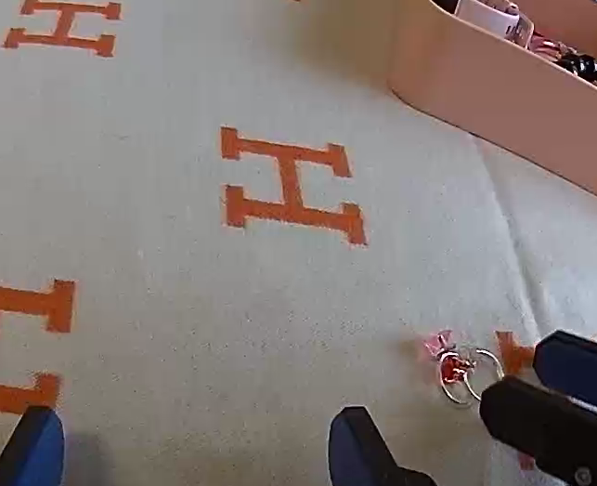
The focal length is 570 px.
<question>What is the depth value of point (x=158, y=363)?
Options: 14.8 inches | 9.0 inches | 5.5 inches</question>
<answer>5.5 inches</answer>
<question>What is the depth value of point (x=552, y=443)?
Options: 2.4 inches | 5.0 inches | 10.3 inches | 21.2 inches</question>
<answer>5.0 inches</answer>
<question>What is the depth value of point (x=518, y=353)?
Options: 6.9 inches | 14.0 inches | 28.6 inches</question>
<answer>6.9 inches</answer>
<question>What is the depth value of point (x=500, y=59)?
Options: 3.8 inches | 5.6 inches | 8.2 inches</question>
<answer>8.2 inches</answer>
